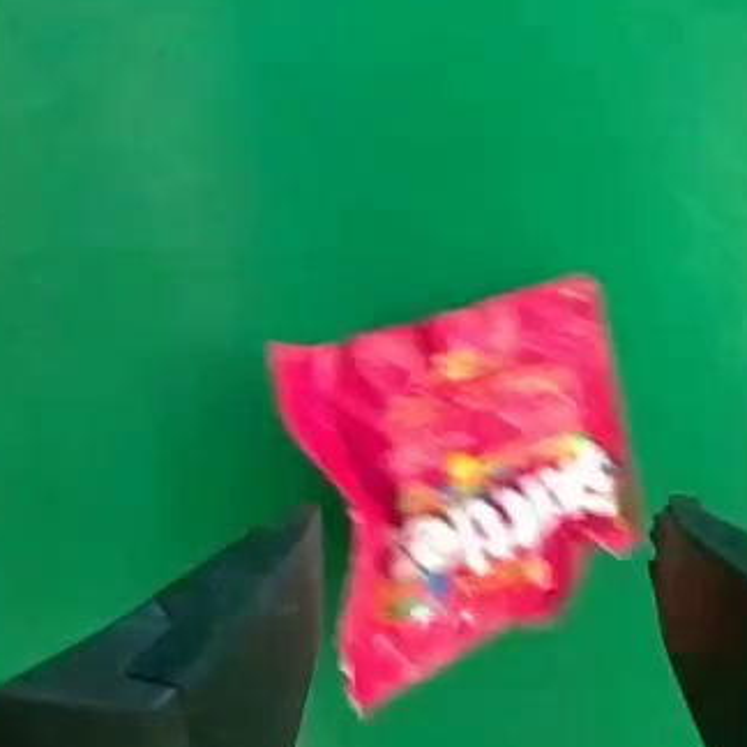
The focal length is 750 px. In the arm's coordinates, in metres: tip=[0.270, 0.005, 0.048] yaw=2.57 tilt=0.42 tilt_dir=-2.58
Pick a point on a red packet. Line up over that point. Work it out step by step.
Red packet: pixel (466, 471)
Spot straight below the gripper: (442, 502)
Gap right in the image: about 0.004 m
Gap up in the image: about 0.006 m
Image right, in the arm's axes = (cos(yaw), sin(yaw)) = (cos(2.57), sin(2.57)) = (-0.841, 0.541)
Image up, in the arm's axes = (-sin(yaw), cos(yaw)) = (-0.541, -0.841)
Move = gap right * image right + gap up * image up = 0.004 * (-0.841, 0.541) + 0.006 * (-0.541, -0.841) = (-0.007, -0.003) m
Goal = tip + move = (0.270, 0.005) + (-0.007, -0.003) = (0.263, 0.002) m
Length of the move = sqrt((-0.007)^2 + (-0.003)^2) = 0.008 m
Lined up to begin with (within 0.02 m)? 0.008 < 0.02, so yes
